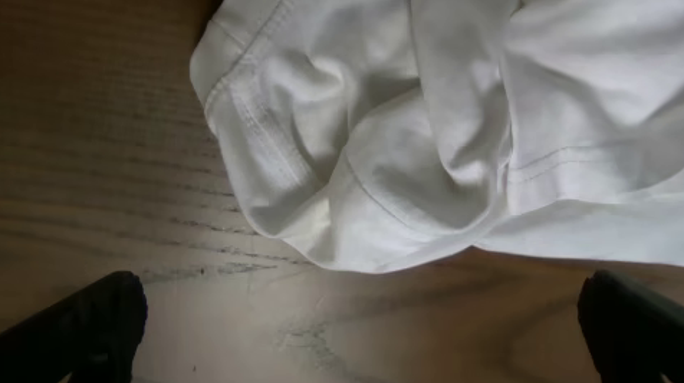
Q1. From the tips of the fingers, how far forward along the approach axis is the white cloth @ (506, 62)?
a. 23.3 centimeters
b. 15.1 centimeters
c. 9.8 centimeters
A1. c.

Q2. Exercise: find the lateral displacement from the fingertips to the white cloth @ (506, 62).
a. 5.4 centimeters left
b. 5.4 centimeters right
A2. b.

